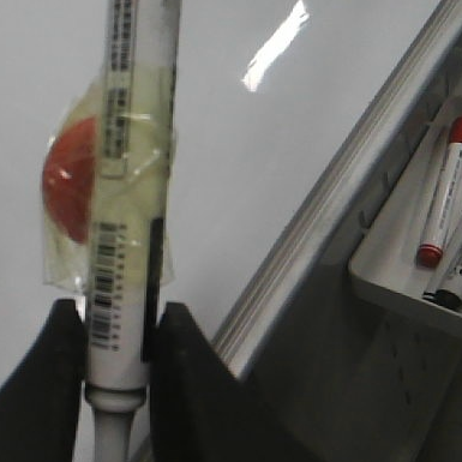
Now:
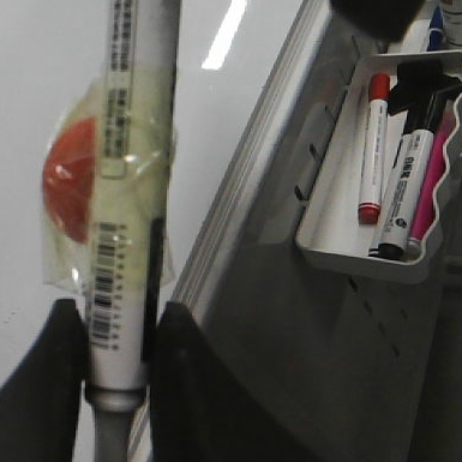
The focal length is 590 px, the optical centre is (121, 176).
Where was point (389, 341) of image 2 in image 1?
[404, 388]
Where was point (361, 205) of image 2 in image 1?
[423, 246]
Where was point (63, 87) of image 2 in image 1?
hidden
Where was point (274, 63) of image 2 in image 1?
[384, 78]
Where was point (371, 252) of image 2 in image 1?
[425, 296]
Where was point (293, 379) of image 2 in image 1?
[312, 404]
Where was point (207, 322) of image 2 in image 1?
[270, 327]
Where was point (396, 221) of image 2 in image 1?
[460, 270]
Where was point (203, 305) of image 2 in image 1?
[269, 309]
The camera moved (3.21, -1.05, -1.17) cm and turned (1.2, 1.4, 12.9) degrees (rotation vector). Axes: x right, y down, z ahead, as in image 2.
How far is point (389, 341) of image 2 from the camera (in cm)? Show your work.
In image 1: (404, 388)
Lens distortion: small
With the camera's turn undone = (404, 388) rotated by (-1.2, -1.4, -12.9) degrees = (429, 332)
Parallax in x = 429 - 389 = 40 px
Pixels from centre = 429 - 121 = 308 px
Depth = (focal length · move right - pixels from centre · move ahead) / parallax = (590 · 3.21 - 308 · (-1.17)) / 40 = (1893.9 - (-360.36)) / 40 = 2254.26 / 40 = 56.4 cm
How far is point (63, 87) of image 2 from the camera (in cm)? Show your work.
In image 1: hidden, so can't triangulate
Estimated depth ≈ 29.8 cm
